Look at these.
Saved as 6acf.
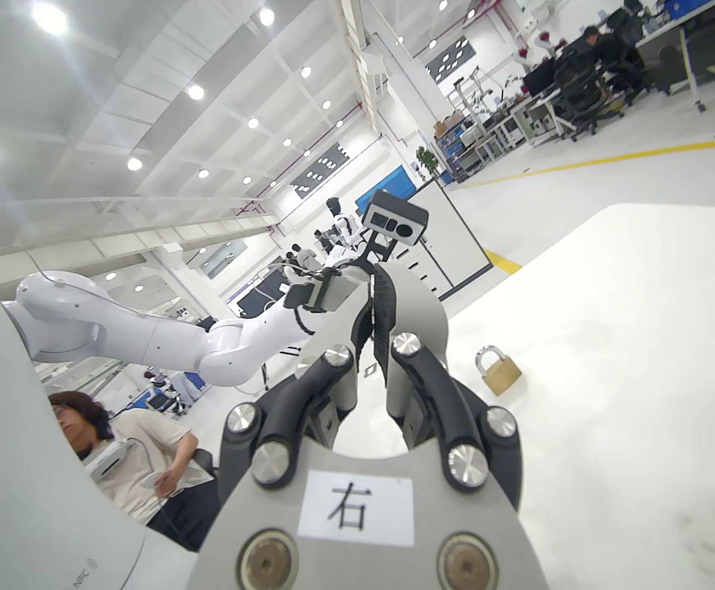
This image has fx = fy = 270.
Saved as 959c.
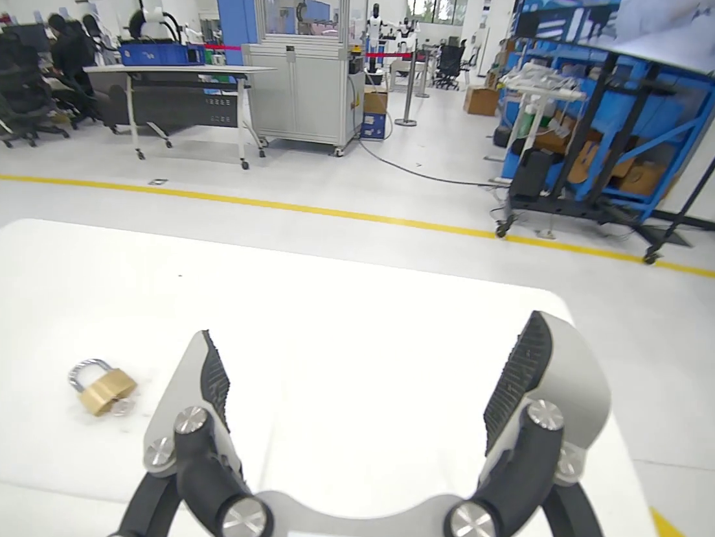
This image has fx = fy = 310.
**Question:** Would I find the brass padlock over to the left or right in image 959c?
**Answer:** left

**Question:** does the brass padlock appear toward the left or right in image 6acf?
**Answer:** right

